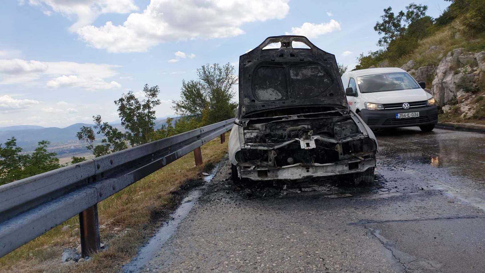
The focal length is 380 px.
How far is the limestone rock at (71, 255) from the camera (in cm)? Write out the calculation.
Opposite edges: (61, 256), (80, 256)
Real size ≈ 16.9 cm
Size in pixels = 80 - 61 = 19 px
Depth = focal length * real size / size in pixels = 380 * 16.9 / 19 = 338.0 cm
